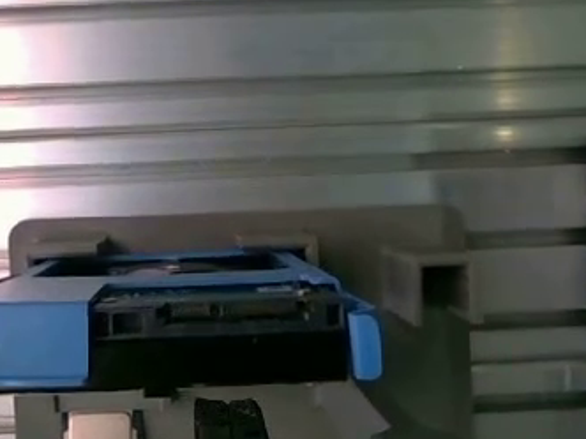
Prompt: For this image, determine the depth of the surface at (187, 330). Measure in centimetres.
Response: Around 18.4 cm

Prompt: Give me the depth of the surface at (563, 416). Measure in centimetres.
Response: Around 36.7 cm

Prompt: is the surface at (242, 418) nearer to camera compared to the surface at (89, 215)
Write 1 for yes and 0 for no.
Response: 1

Prompt: What's the camera depth reading for the surface at (456, 170)? Measure in centimetres.
Response: Around 35.3 cm

Prompt: Give me the range from the camera to the surface at (521, 103). Measure in centimetres.
Response: Around 35.6 cm

Prompt: Would you say the surface at (560, 80) lies more than 70 cm from where the camera is? Write 1 for yes and 0 for no.
Response: 0

